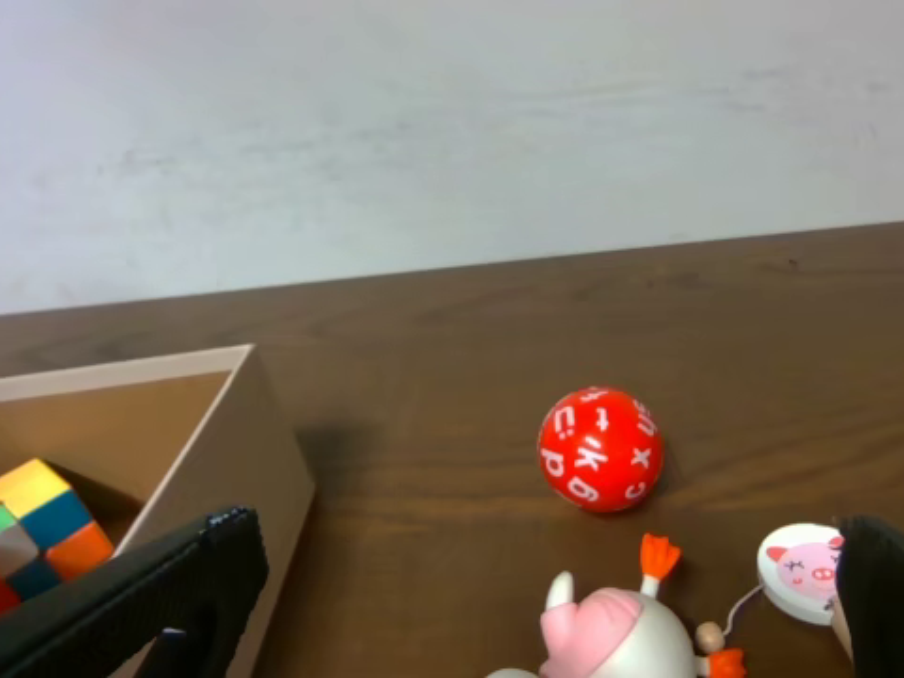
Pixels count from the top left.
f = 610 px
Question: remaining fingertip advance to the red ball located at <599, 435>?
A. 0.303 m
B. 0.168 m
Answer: B

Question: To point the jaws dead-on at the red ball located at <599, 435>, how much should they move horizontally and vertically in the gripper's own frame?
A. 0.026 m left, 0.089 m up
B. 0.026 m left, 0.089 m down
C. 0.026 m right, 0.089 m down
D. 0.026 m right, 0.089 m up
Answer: C

